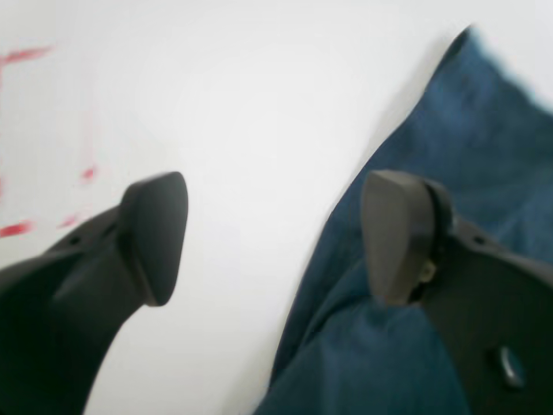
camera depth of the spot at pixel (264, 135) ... 10.5 in
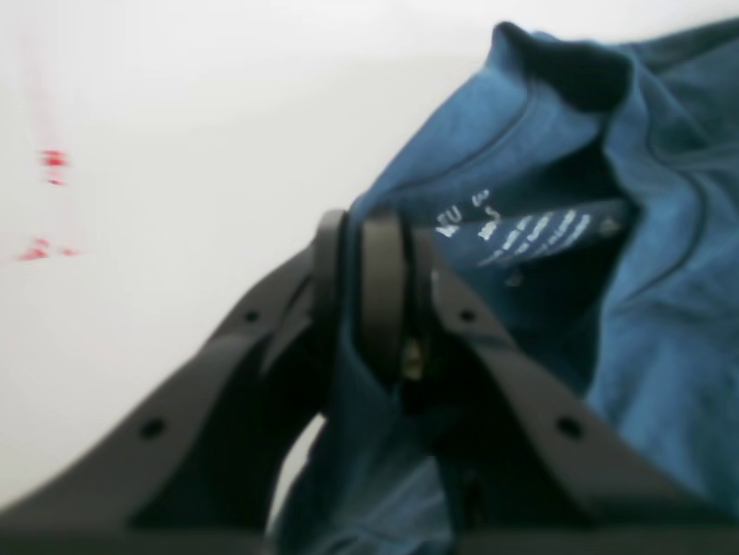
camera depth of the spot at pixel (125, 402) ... 8.3 in
